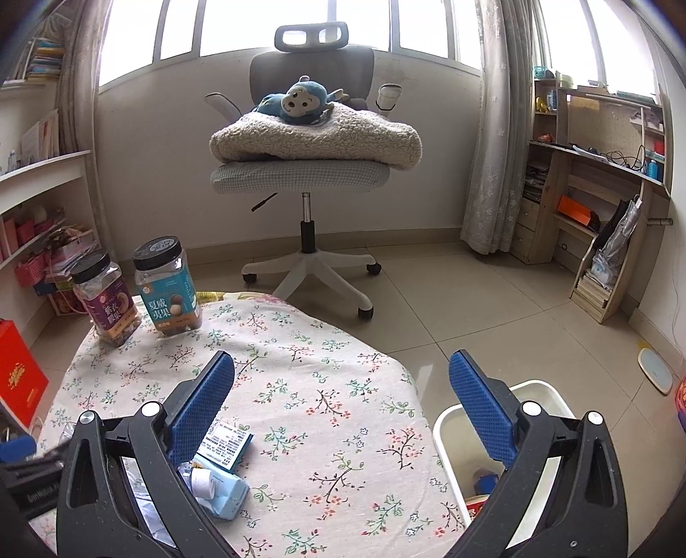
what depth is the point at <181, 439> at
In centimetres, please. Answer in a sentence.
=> The distance between the lens and the point at <181, 439> is 6.0 cm.
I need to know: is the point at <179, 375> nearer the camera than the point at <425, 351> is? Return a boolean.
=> true
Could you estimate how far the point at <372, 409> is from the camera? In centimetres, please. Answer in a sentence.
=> Relative to the camera, the point at <372, 409> sits at a depth of 30.1 cm.
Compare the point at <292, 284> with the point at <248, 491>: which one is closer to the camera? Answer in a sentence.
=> In the depth comparison of the point at <292, 284> and the point at <248, 491>, the closer one is the point at <248, 491>.
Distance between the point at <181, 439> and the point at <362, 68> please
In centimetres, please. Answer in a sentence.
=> A string stretched from the point at <181, 439> to the point at <362, 68> would measure 114.9 cm.
